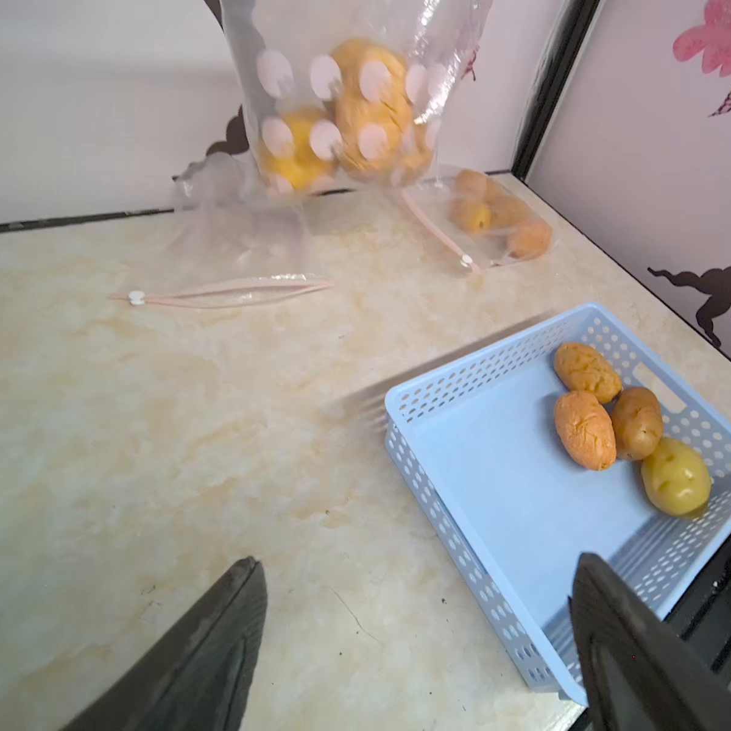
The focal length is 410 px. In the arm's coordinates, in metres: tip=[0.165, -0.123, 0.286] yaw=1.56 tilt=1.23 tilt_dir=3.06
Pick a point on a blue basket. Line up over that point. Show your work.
Blue basket: at (454, 373)
Going straight down, the gripper lands at: (337, 701)
Error right in the image ≈ 0.086 m
Error up in the image ≈ 0.247 m
Image right, in the arm's axes = (cos(yaw), sin(yaw)) = (cos(1.56), sin(1.56)) = (0.011, 1.000)
Image up, in the arm's axes = (-sin(yaw), cos(yaw)) = (-1.000, 0.011)
Move = error right × image right + error up × image up = 0.086 × (0.011, 1.000) + 0.247 × (-1.000, 0.011) = (-0.246, 0.089) m
Goal = tip + move = (0.165, -0.123) + (-0.246, 0.089) = (-0.081, -0.034) m
Distance to move = √((-0.246)² + 0.089²) = 0.262 m
Lined up already (within 0.02 m)? 0.262 ≥ 0.02, so no
